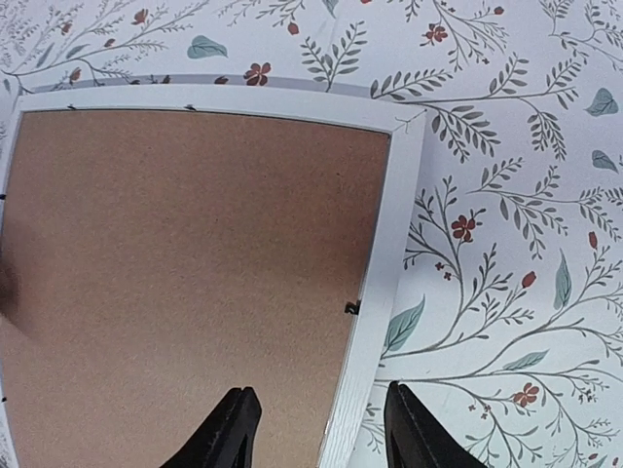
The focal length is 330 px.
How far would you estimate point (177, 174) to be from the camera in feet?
0.563

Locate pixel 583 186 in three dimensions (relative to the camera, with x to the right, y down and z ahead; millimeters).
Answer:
(154, -26, 145)

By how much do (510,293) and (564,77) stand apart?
0.135 metres

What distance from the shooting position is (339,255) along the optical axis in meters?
0.157

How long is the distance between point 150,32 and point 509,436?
358 millimetres

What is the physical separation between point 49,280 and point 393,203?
241 millimetres

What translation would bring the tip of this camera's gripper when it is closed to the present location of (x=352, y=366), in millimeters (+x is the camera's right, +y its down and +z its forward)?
(18, 14, 61)

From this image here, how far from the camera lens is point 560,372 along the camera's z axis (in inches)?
5.68

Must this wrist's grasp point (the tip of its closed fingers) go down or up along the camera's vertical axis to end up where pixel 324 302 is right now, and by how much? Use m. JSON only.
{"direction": "up", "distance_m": 0.019}

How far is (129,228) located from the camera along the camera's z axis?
17.6 centimetres

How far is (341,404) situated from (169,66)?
9.02 inches

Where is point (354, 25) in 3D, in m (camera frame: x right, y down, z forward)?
(0.024, -0.121, 0.168)

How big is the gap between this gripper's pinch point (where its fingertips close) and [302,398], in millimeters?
74

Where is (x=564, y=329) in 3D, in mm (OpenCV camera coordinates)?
(141, 54, 145)

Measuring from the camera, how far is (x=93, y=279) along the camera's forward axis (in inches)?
7.13

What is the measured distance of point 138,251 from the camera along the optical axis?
175mm

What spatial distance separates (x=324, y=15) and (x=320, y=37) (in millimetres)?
17

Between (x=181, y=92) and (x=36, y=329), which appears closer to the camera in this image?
(x=181, y=92)

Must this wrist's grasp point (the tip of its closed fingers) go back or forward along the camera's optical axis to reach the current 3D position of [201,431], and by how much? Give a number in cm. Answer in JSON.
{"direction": "back", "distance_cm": 2.7}

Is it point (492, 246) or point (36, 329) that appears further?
point (36, 329)

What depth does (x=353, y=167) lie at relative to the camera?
0.514 feet

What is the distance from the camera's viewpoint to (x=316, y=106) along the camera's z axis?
0.160m

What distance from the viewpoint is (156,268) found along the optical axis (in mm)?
173

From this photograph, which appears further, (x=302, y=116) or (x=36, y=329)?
(x=36, y=329)

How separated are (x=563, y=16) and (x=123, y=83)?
310 mm
